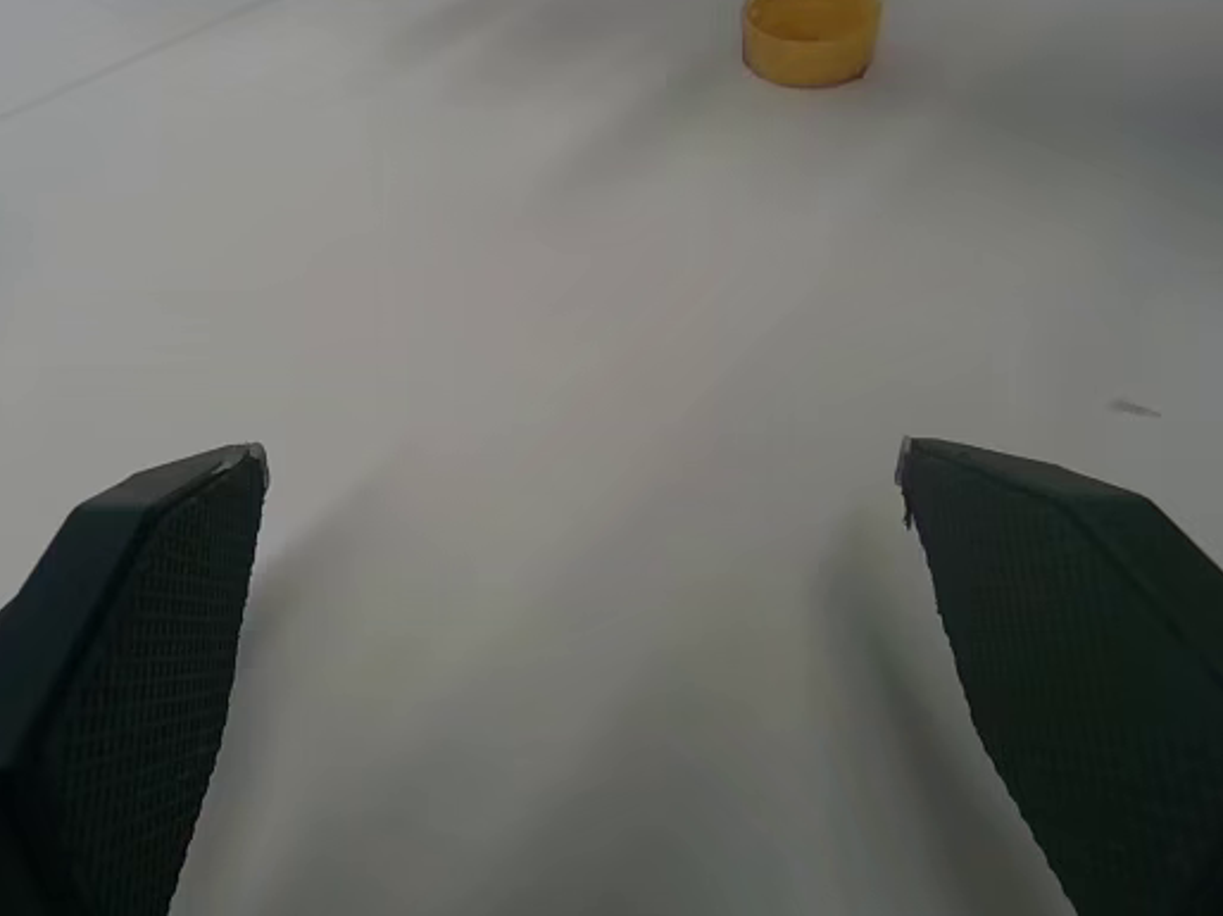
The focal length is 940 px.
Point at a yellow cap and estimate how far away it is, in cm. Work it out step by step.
Position in the image: (812, 29)
Edges: (743, 30), (879, 30)
Size in pixels = 879 − 743 = 136 px
Physical size ≈ 2.8 cm
Distance from the camera = focal length × physical size / size in pixels = 940 × 2.8 / 136 = 19.4 cm
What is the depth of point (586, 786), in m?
0.11
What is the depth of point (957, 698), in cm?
10.6
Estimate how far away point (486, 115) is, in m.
0.21
